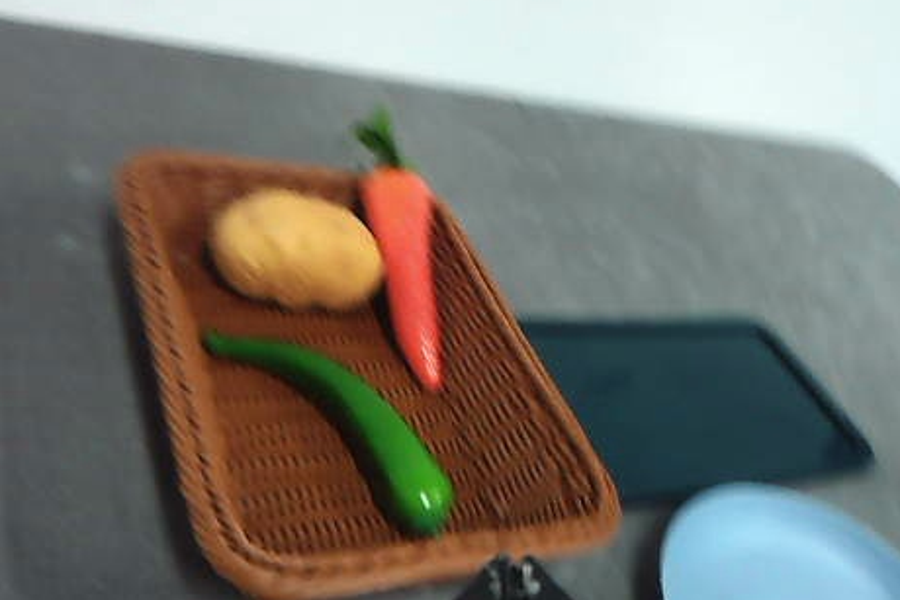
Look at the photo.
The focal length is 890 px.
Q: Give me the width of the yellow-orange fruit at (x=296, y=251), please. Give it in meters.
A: roughly 0.065 m
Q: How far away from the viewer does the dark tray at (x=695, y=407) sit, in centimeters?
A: About 61.3 cm.
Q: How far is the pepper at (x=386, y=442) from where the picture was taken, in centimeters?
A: The depth is 42.4 cm.
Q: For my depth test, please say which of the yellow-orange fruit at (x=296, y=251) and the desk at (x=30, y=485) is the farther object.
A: The yellow-orange fruit, I'd say.
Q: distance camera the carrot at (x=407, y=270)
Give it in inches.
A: The camera is 20.2 in from the carrot at (x=407, y=270).
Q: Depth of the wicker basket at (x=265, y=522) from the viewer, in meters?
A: About 0.400 m.
